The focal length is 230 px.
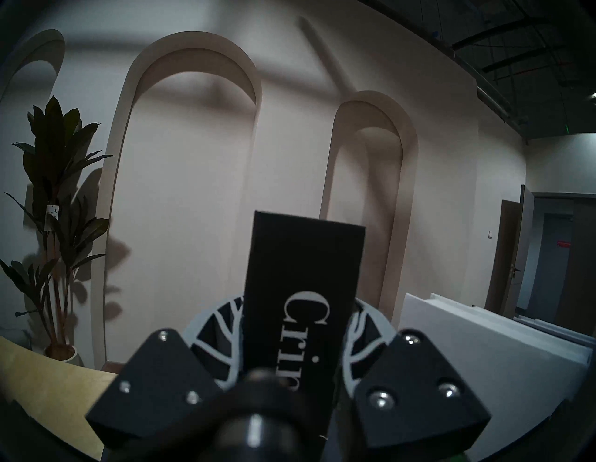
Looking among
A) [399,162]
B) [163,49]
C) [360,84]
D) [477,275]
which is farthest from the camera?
[477,275]

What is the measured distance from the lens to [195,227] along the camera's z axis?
1.430 m

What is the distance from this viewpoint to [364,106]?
1.753 meters

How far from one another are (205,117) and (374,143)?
4.278ft

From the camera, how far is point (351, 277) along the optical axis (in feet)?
0.296

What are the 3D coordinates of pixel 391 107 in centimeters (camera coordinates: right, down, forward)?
(79.4, -97.2, 169.0)

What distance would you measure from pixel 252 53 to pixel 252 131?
0.479m

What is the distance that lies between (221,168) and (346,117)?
1.040 metres

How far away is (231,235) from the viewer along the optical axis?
59.01 inches

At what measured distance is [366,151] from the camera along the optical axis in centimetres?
179.2

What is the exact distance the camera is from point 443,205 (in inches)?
72.45

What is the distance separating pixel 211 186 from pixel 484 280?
127.96 inches

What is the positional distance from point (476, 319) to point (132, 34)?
1.859m

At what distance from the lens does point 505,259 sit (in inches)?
97.50

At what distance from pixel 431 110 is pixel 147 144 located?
86.19 inches

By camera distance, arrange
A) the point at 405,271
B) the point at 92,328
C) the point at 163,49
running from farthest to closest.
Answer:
1. the point at 405,271
2. the point at 163,49
3. the point at 92,328

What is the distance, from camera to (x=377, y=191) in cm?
184.8

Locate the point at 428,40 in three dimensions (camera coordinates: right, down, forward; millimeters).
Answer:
(1279, -1773, 1733)

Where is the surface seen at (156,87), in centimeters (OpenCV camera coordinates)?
(-86.5, -90.4, 128.3)

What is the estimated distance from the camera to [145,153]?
1.304m

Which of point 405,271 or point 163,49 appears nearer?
point 163,49

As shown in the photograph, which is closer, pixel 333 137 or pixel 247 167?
pixel 247 167

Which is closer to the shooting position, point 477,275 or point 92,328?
point 92,328
